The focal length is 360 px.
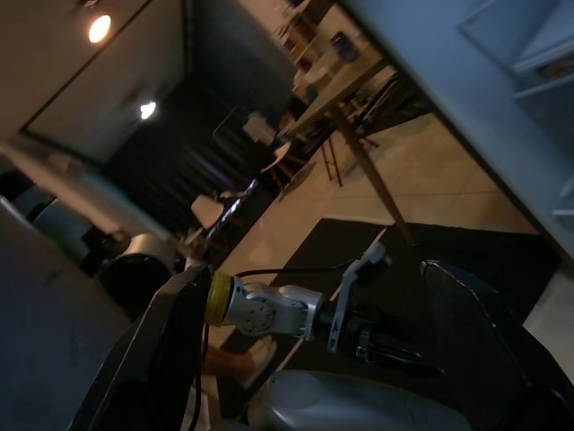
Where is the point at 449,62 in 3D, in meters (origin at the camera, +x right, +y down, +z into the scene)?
(0.271, -0.247, 0.606)

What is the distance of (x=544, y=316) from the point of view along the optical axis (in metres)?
0.840

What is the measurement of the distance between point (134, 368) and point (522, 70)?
2.331 feet

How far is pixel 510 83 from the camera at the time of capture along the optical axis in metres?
0.622

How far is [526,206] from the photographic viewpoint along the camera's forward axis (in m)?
0.702

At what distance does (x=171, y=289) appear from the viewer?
0.287 feet

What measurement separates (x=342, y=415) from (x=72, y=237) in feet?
1.074

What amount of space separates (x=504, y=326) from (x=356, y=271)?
33.5 cm

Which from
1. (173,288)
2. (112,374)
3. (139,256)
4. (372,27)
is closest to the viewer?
(112,374)

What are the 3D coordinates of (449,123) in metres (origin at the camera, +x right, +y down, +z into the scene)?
(0.290, -0.156, 0.649)

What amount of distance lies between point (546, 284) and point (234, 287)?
833 mm

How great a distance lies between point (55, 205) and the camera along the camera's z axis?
1.211 ft

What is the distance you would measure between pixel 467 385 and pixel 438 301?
0.076ft

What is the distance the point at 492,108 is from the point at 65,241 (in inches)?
26.27

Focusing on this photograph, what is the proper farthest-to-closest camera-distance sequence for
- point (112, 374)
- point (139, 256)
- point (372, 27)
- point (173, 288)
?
point (372, 27) → point (139, 256) → point (173, 288) → point (112, 374)

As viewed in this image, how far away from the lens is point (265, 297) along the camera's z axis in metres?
0.411

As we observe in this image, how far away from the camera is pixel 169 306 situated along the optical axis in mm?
81

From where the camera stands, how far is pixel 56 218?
360 millimetres

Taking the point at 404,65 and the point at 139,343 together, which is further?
the point at 404,65

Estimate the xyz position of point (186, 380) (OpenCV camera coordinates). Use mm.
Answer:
(-23, 39, 84)

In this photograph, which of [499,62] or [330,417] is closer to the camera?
[330,417]

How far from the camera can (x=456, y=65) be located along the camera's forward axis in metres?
0.608

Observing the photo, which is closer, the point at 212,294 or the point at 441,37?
the point at 212,294
